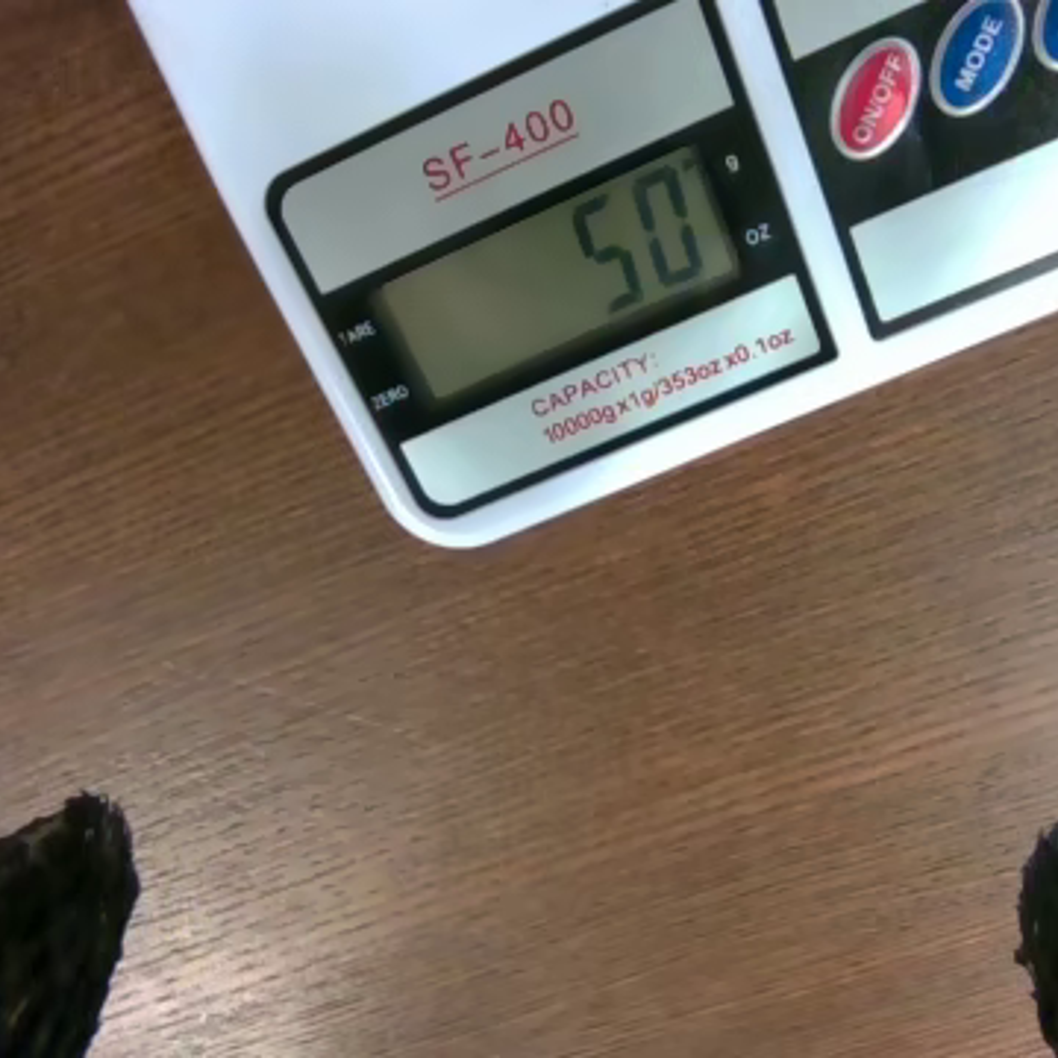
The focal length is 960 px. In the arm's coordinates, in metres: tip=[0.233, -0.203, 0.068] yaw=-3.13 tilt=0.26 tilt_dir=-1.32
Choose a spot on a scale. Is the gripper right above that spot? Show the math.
Scale: pixel (624, 221)
Where the gripper would land: (617, 634)
Offset right in the picture ≈ 0.001 m
Offset up in the picture ≈ 0.069 m
Picture right, in the arm's axes = (cos(yaw), sin(yaw)) = (cos(-3.13), sin(-3.13)) = (-1.000, -0.012)
Picture up, in the arm's axes = (-sin(yaw), cos(yaw)) = (0.012, -1.000)
Move = offset right * picture right + offset up * picture up = 0.001 * (-1.000, -0.012) + 0.069 * (0.012, -1.000) = (0.000, -0.069) m
Target = tip + move = (0.233, -0.203) + (0.000, -0.069) = (0.233, -0.272) m
Distance to move = sqrt(0.000^2 + (-0.069)^2) = 0.069 m
Lined up (within 0.02 m)? 0.069 >= 0.02, so no
